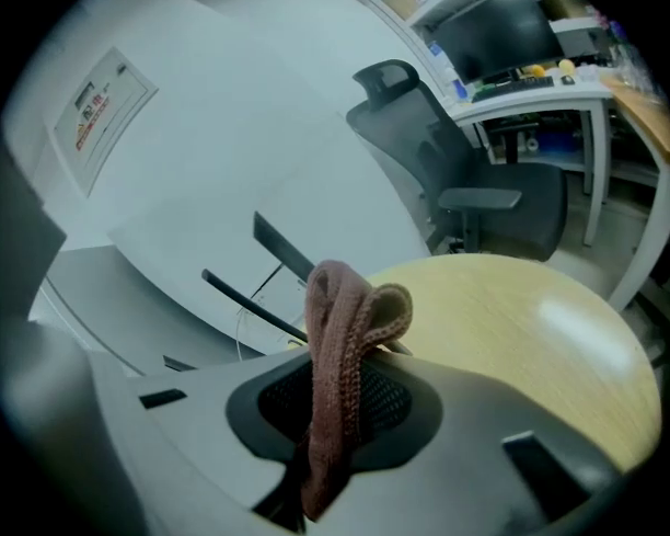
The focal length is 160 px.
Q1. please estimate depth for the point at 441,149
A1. 52.9 cm

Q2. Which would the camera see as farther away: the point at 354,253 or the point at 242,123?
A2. The point at 354,253

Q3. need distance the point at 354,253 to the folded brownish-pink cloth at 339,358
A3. 57.9 cm

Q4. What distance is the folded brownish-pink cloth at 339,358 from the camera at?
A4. 7.2 cm

